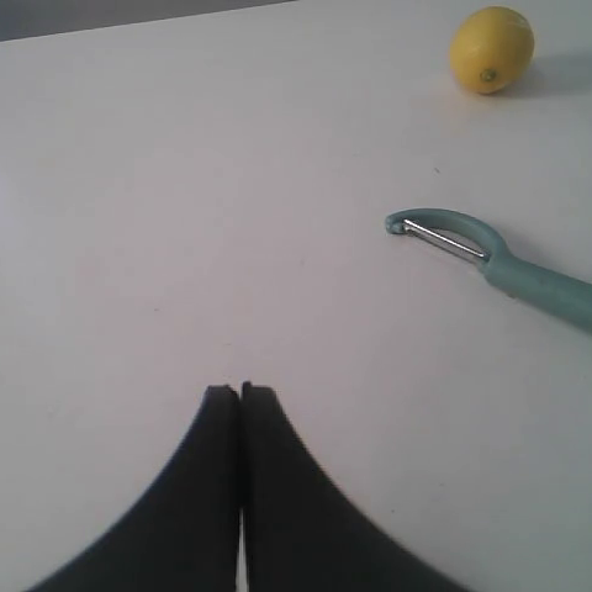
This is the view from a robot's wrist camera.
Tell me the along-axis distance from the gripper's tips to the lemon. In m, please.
0.346
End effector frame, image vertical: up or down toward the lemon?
up
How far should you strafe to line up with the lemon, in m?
right: 0.177
